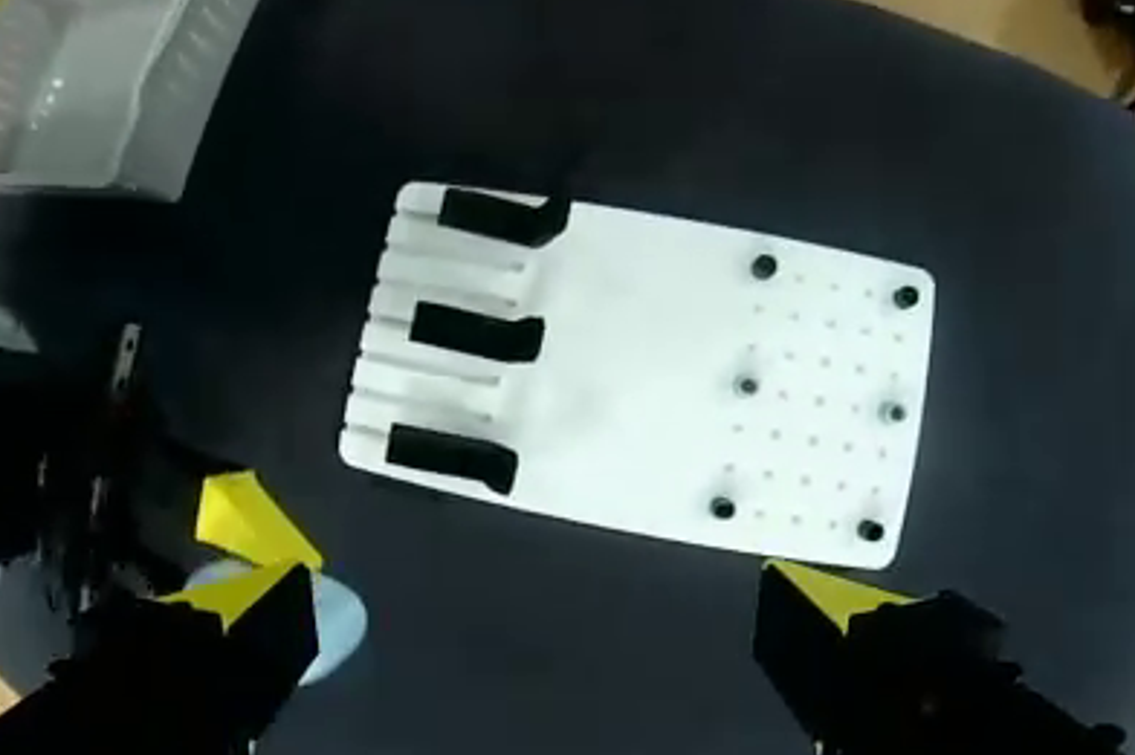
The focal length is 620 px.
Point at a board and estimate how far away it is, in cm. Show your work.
Location: (658, 360)
Edges: (613, 528), (669, 217)
Size in pixels = sqrt((669 - 613)^2 + (528 - 217)^2) = 316 px
True size: about 15.9 cm
Depth = focal length * true size / size in pixels = 620 * 15.9 / 316 = 31.2 cm
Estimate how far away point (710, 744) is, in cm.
27.5
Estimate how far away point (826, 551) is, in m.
0.277
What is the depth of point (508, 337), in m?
0.289
